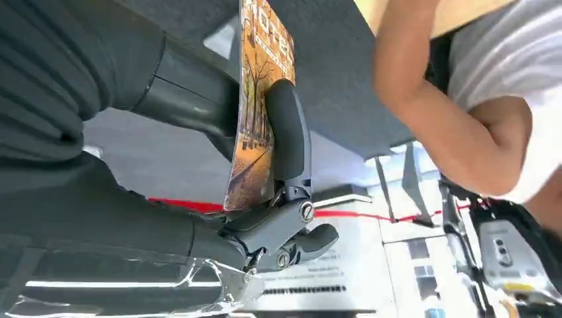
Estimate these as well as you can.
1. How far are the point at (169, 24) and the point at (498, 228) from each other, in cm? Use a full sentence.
Between the point at (169, 24) and the point at (498, 228), the distance is 188.6cm.
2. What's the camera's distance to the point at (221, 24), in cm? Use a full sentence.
The range from the camera to the point at (221, 24) is 137.4cm.
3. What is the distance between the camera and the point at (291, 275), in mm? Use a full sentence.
The z-distance from the camera to the point at (291, 275) is 5396mm.
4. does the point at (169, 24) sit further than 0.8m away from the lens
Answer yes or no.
Yes
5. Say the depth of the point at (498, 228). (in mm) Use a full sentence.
The depth of the point at (498, 228) is 1409mm.
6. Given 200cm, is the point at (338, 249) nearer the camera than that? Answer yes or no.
No
